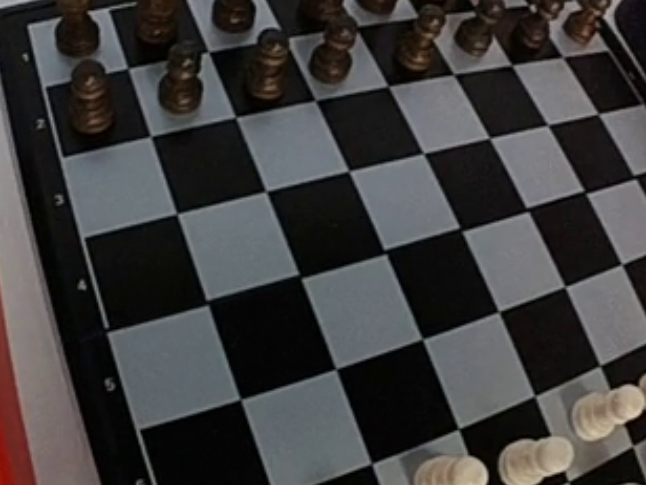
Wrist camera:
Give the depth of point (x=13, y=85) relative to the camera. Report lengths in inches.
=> 9.4 inches
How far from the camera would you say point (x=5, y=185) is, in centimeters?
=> 23.6 centimeters
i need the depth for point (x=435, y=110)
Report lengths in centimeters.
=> 27.5 centimeters
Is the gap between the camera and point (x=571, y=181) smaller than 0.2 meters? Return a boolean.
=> false
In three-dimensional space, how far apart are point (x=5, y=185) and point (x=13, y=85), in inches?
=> 1.5 inches
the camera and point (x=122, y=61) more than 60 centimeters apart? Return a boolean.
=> false
